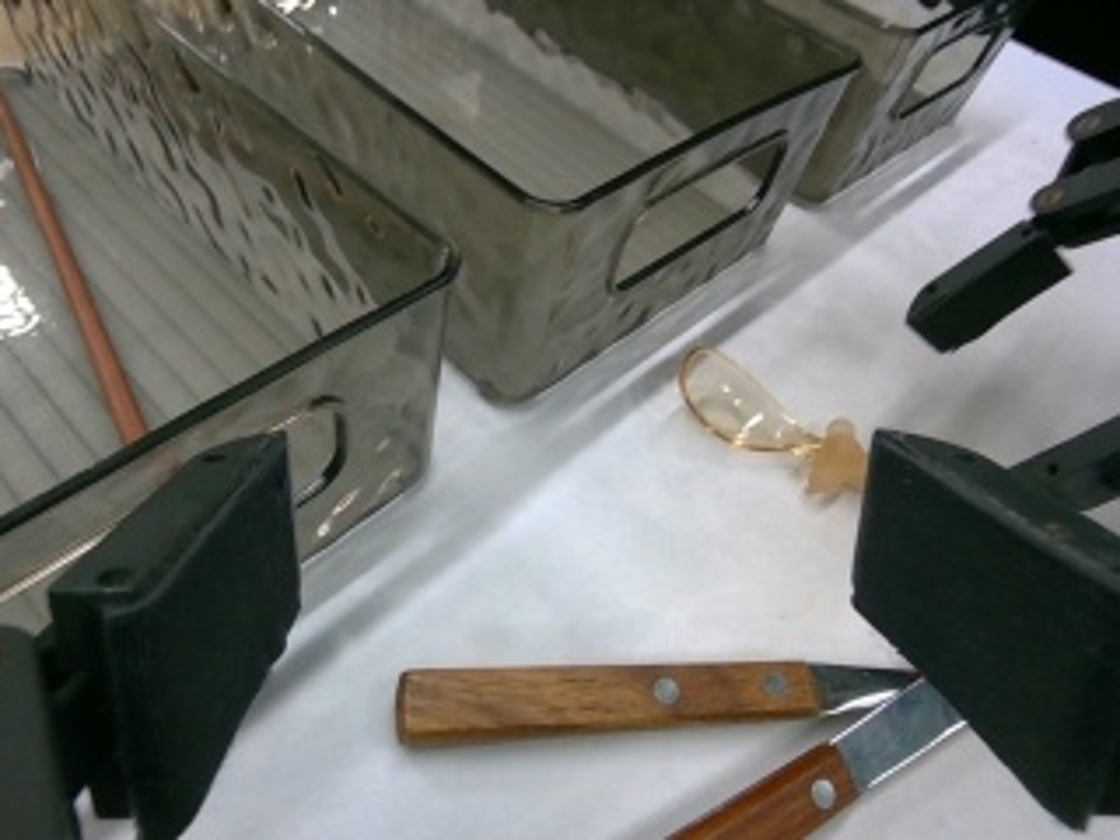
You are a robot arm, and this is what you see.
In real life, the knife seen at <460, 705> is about 5 inches long.
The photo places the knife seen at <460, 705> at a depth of 7 inches.
